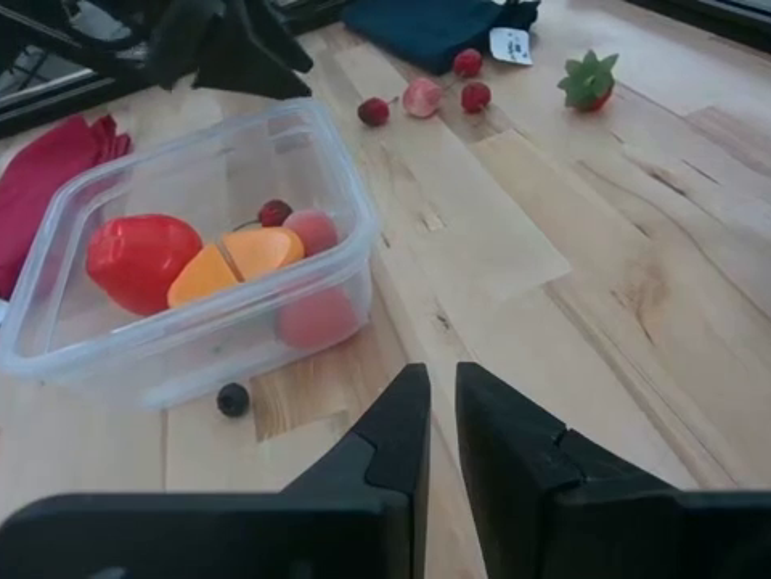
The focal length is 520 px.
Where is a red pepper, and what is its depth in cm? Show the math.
Location: (142, 248)
Edge pixels: (113, 299), (162, 216)
Size in pixels = sqrt((162 - 113)^2 + (299 - 216)^2) = 96 px
Physical size ≈ 5.2 cm
Distance = focal length * physical size / size in pixels = 520 * 5.2 / 96 = 28.2 cm
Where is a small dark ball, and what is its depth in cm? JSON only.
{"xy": [232, 401], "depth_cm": 24.7}
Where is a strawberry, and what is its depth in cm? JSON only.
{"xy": [471, 58], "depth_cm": 44.2}
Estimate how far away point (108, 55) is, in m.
0.624
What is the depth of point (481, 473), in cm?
8.8
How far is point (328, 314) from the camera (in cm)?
24.3
